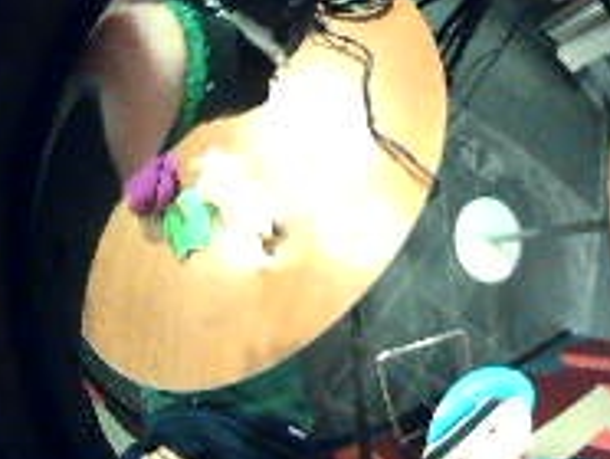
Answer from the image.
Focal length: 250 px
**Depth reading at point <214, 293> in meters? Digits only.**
0.30

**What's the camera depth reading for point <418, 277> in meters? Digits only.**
1.42

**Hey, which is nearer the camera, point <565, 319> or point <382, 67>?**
point <382, 67>

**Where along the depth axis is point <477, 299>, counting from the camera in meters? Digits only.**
1.39

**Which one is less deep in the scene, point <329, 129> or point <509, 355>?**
point <329, 129>

